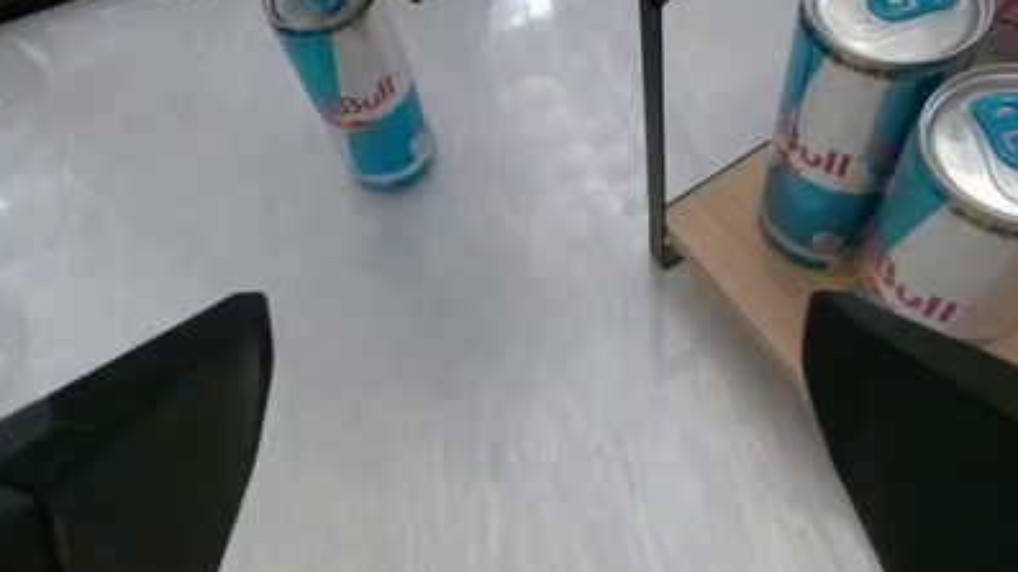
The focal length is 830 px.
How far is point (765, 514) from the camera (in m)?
0.340
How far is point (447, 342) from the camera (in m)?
0.410
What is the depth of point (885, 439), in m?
0.089
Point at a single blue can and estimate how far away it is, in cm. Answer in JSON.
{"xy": [355, 67], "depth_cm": 37.6}
